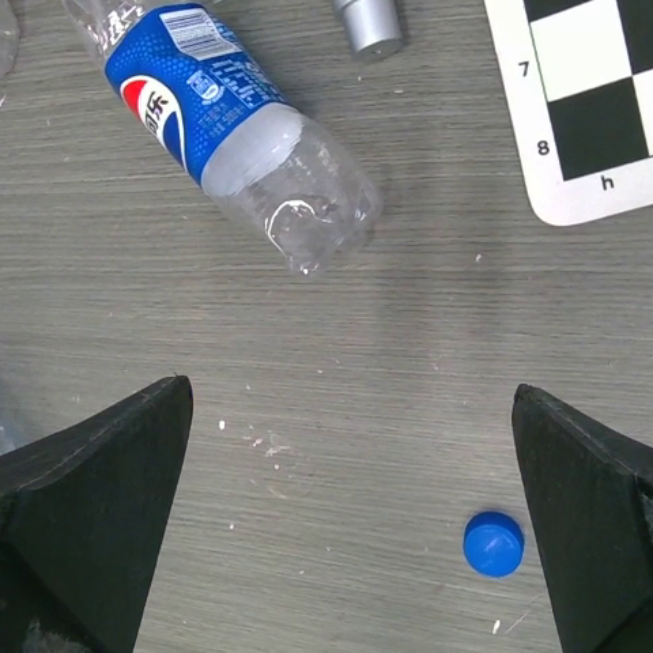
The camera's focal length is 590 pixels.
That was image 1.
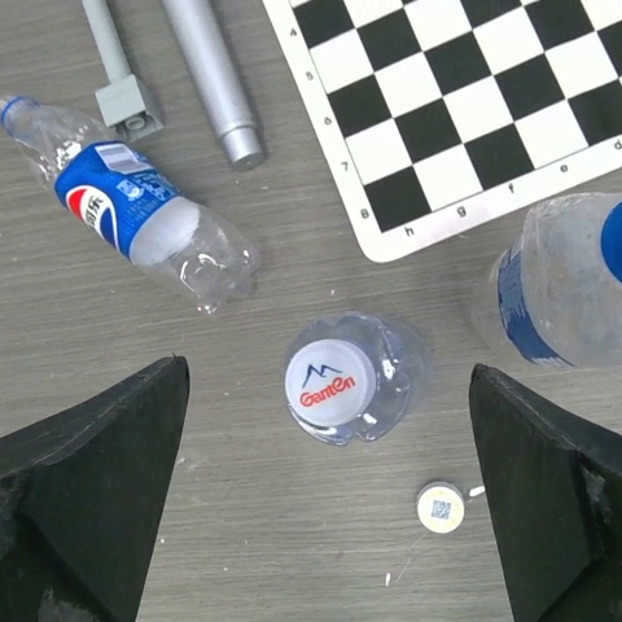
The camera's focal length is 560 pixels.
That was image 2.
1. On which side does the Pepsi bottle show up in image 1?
Left.
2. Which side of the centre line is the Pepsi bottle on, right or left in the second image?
Left.
